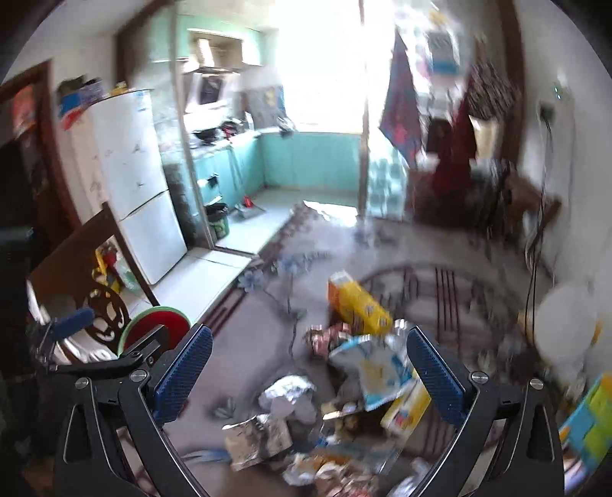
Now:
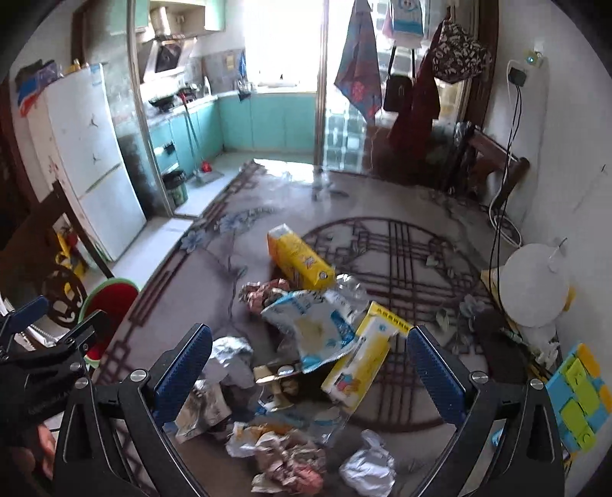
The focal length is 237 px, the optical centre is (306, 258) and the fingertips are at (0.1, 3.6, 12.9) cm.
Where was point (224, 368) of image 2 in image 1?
[291, 405]
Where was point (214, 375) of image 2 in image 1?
[279, 411]
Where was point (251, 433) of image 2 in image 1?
[311, 463]
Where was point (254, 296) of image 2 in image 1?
[320, 340]
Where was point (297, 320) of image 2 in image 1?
[362, 363]
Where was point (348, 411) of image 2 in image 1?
[400, 443]
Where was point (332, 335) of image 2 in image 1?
[392, 376]
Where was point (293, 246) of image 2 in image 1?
[355, 294]
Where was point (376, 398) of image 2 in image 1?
[423, 432]
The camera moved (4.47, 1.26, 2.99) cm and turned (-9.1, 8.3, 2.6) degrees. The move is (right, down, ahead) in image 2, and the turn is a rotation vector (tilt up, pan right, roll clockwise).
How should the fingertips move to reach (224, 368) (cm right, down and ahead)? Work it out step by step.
Match in image 1: (291, 405)
Lens distortion: too large to triangulate
Estimated depth ≈ 23.2 cm
Right of the camera ≈ -9.2 cm
Down from the camera ≈ 12.2 cm
From the fingertips = (right, down, depth) − fingertips = (-9.2, 12.2, 23.2) − (0.1, 3.6, 12.9) = (-9.3, 8.6, 10.3) cm
If I closed now, would that point be between the fingertips? no
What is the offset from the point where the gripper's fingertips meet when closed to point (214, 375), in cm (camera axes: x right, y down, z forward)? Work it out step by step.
Match in image 1: (279, 411)
Lens distortion: too large to triangulate
Estimated depth ≈ 23.0 cm
Right of the camera ≈ -10.5 cm
Down from the camera ≈ 13.4 cm
From the fingertips = (right, down, depth) − fingertips = (-10.5, 13.4, 23.0) − (0.1, 3.6, 12.9) = (-10.6, 9.8, 10.1) cm
If I closed now, would that point be between the fingertips? no
